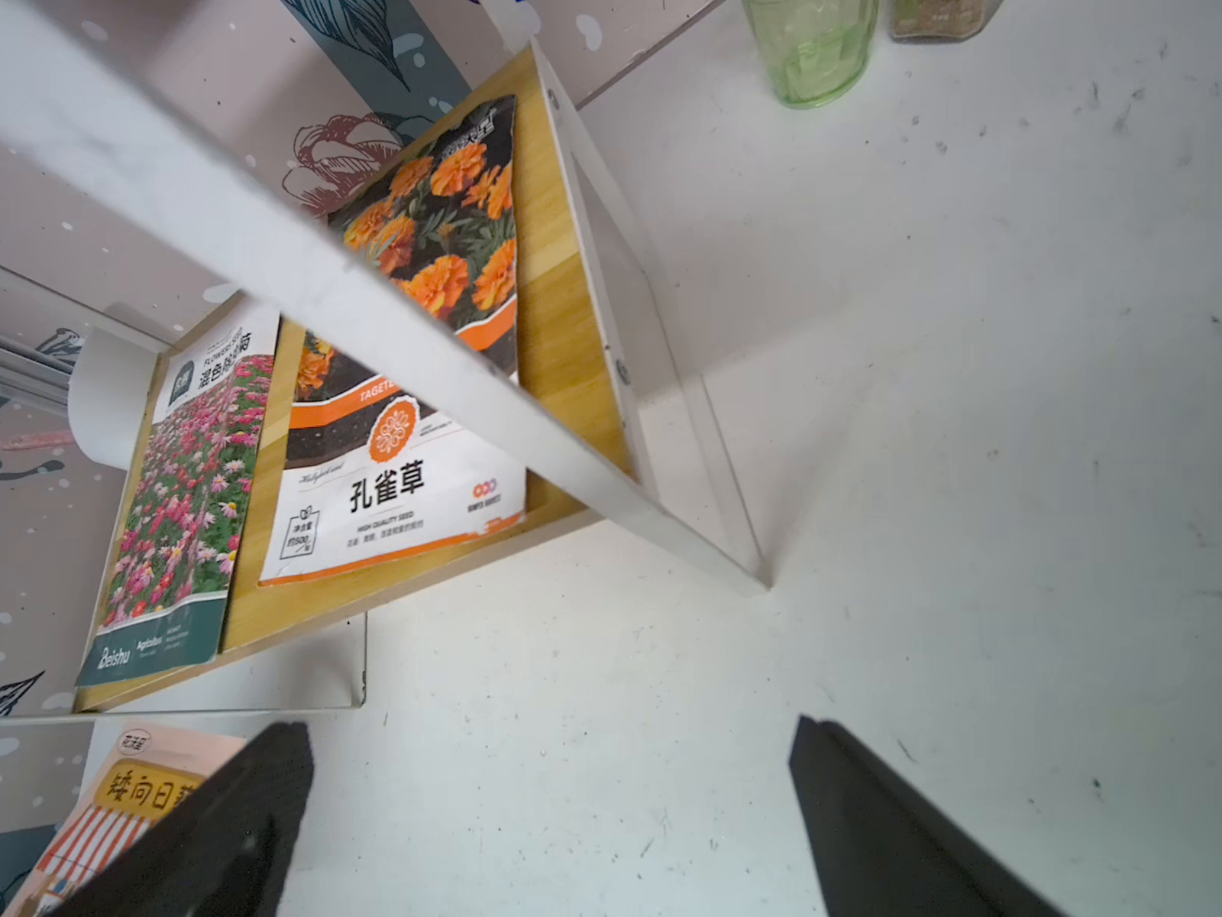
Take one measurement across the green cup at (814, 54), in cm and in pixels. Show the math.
True span: about 6.3 cm
Edges: (760, 54), (868, 54)
Span in the image = 868 - 760 = 108 px
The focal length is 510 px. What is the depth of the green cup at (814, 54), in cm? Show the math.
Depth = focal length * true span / span in the image = 510 * 6.3 / 108 = 29.8 cm
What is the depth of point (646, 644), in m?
0.27
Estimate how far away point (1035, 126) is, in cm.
25.8
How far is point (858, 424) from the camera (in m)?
0.26
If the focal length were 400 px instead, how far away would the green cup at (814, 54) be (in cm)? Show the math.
Depth = focal length * true span / span in the image = 400 * 6.3 / 108 = 23.3 cm
